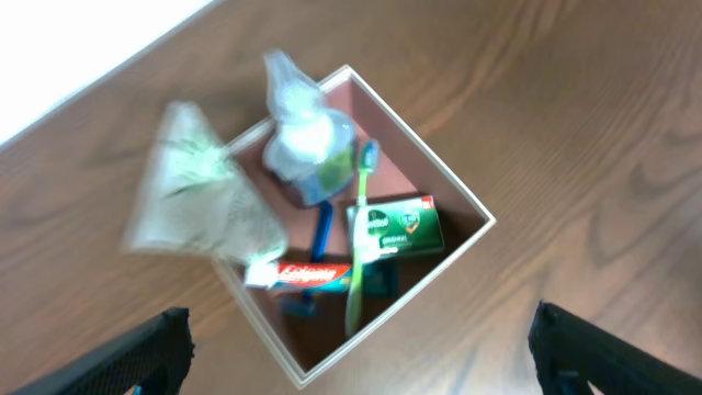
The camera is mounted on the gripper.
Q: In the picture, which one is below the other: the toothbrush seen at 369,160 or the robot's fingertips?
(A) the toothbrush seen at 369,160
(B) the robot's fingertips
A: (B) the robot's fingertips
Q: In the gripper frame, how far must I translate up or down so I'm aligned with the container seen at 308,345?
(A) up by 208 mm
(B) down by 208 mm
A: (B) down by 208 mm
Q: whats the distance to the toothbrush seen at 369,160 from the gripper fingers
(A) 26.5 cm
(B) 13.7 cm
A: (A) 26.5 cm
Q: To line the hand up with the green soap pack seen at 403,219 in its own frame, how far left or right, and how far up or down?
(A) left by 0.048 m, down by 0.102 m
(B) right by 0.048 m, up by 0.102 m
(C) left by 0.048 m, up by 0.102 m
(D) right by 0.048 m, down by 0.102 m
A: (D) right by 0.048 m, down by 0.102 m
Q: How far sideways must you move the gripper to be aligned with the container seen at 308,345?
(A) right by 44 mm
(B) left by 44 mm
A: (B) left by 44 mm
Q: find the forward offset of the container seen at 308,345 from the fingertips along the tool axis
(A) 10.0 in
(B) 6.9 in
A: (B) 6.9 in
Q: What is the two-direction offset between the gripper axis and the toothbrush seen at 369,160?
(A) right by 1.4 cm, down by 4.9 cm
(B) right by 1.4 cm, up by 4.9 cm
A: (A) right by 1.4 cm, down by 4.9 cm
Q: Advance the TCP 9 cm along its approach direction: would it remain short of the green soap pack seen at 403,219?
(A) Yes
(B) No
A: (A) Yes
